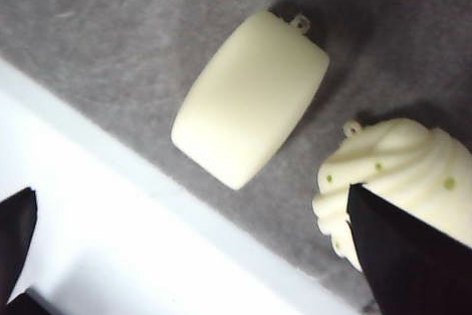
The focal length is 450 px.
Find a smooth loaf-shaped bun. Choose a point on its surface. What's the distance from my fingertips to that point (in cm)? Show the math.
Where the fingertips would meet: pixel (195, 201), depth ≈ 12.3 cm
Smooth loaf-shaped bun: pixel (254, 91), depth ≈ 14.9 cm
Forward = object depth - fingertip depth = 14.9 - 12.3 = 2.6 cm
Right of the fingertips ≈ 2.0 cm
Down from the fingertips ≈ -3.0 cm
Distance = sqrt(forward^2 + right^2 + down^2) = sqrt(2.6^2 + 2.0^2 + (-3.0)^2) = 4.4 cm
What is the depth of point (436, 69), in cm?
15.8
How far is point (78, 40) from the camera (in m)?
0.22
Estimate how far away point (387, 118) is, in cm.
16.9
